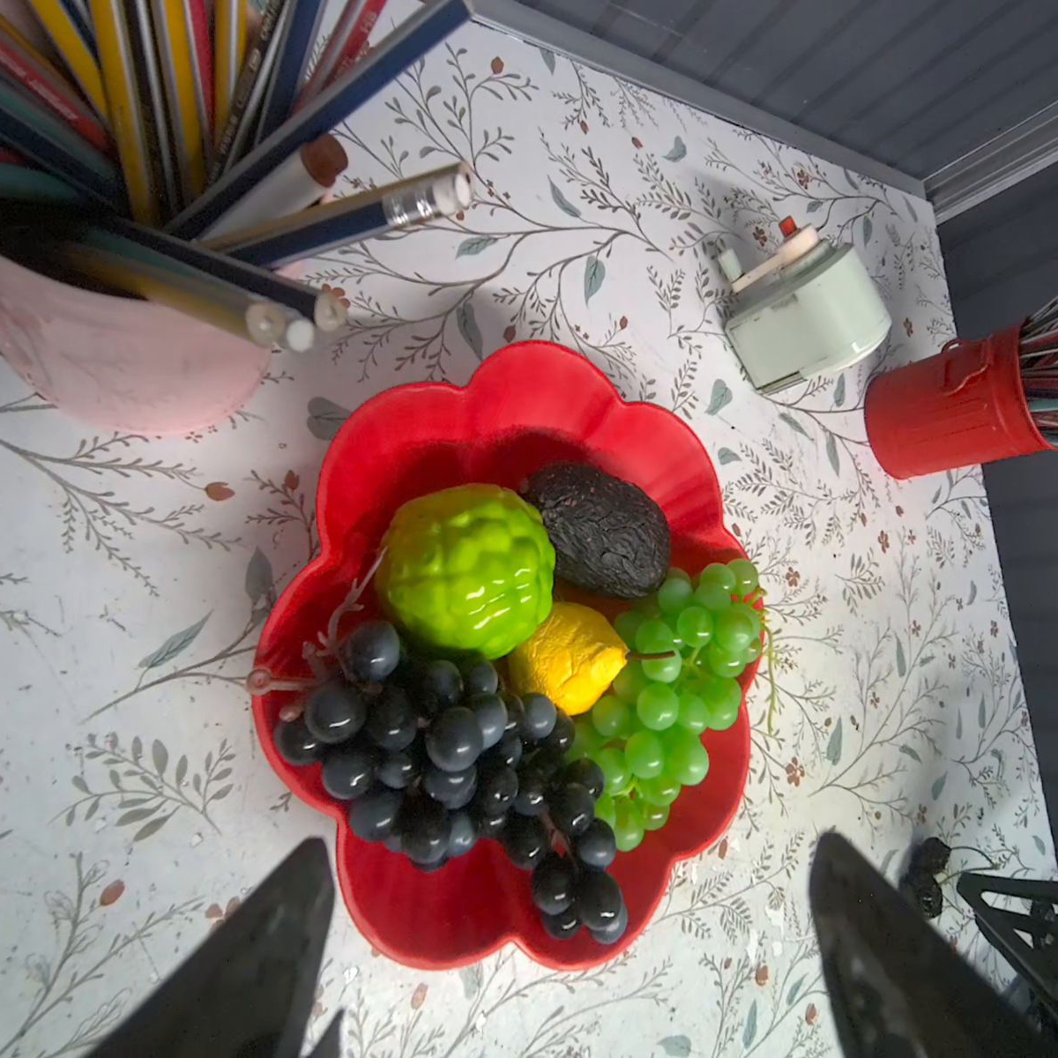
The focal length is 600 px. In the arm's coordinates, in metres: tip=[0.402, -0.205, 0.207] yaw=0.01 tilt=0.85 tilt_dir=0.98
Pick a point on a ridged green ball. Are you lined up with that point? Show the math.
Ridged green ball: pixel (463, 571)
Spot straight below the gripper: (361, 764)
Error right in the picture ≈ 0.034 m
Error up in the picture ≈ 0.062 m
Picture right, in the arm's axes = (cos(yaw), sin(yaw)) = (cos(0.01), sin(0.01)) = (1.000, 0.010)
Picture up, in the arm's axes = (-sin(yaw), cos(yaw)) = (-0.010, 1.000)
Move = error right × picture right + error up × picture up = 0.034 × (1.000, 0.010) + 0.062 × (-0.010, 1.000) = (0.033, 0.062) m
Target = tip + move = (0.402, -0.205) + (0.033, 0.062) = (0.435, -0.143) m
Distance to move = √(0.033² + 0.062²) = 0.070 m
Lined up (within 0.02 m)? 0.070 ≥ 0.02, so no
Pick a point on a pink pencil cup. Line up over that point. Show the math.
Pink pencil cup: pixel (106, 358)
Spot straight below the gripper: (361, 764)
Error right in the picture ≈ -0.078 m
Error up in the picture ≈ 0.108 m
Picture right, in the arm's axes = (cos(yaw), sin(yaw)) = (cos(0.01), sin(0.01)) = (1.000, 0.010)
Picture up, in the arm's axes = (-sin(yaw), cos(yaw)) = (-0.010, 1.000)
Move = error right × picture right + error up × picture up = -0.078 × (1.000, 0.010) + 0.108 × (-0.010, 1.000) = (-0.079, 0.107) m
Target = tip + move = (0.402, -0.205) + (-0.079, 0.107) = (0.323, -0.098) m
Distance to move = √((-0.079)² + 0.107²) = 0.133 m
Lined up before moving (within 0.02 m)? 0.133 ≥ 0.02, so no
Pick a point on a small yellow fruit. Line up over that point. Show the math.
Small yellow fruit: pixel (564, 655)
Spot straight below the gripper: (361, 764)
Error right in the picture ≈ 0.091 m
Error up in the picture ≈ 0.032 m
Picture right, in the arm's axes = (cos(yaw), sin(yaw)) = (cos(0.01), sin(0.01)) = (1.000, 0.010)
Picture up, in the arm's axes = (-sin(yaw), cos(yaw)) = (-0.010, 1.000)
Move = error right × picture right + error up × picture up = 0.091 × (1.000, 0.010) + 0.032 × (-0.010, 1.000) = (0.091, 0.033) m
Target = tip + move = (0.402, -0.205) + (0.091, 0.033) = (0.493, -0.172) m
Distance to move = √(0.091² + 0.033²) = 0.097 m
Lined up before moving (within 0.02 m)? 0.097 ≥ 0.02, so no
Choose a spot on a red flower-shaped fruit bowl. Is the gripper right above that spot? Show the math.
Red flower-shaped fruit bowl: pixel (517, 393)
Spot straight below the gripper: (361, 764)
Error right in the picture ≈ 0.071 m
Error up in the picture ≈ 0.147 m
Picture right, in the arm's axes = (cos(yaw), sin(yaw)) = (cos(0.01), sin(0.01)) = (1.000, 0.010)
Picture up, in the arm's axes = (-sin(yaw), cos(yaw)) = (-0.010, 1.000)
Move = error right × picture right + error up × picture up = 0.071 × (1.000, 0.010) + 0.147 × (-0.010, 1.000) = (0.070, 0.148) m
Target = tip + move = (0.402, -0.205) + (0.070, 0.148) = (0.472, -0.057) m
Distance to move = √(0.070² + 0.148²) = 0.164 m
Lined up (within 0.02 m)? 0.164 ≥ 0.02, so no
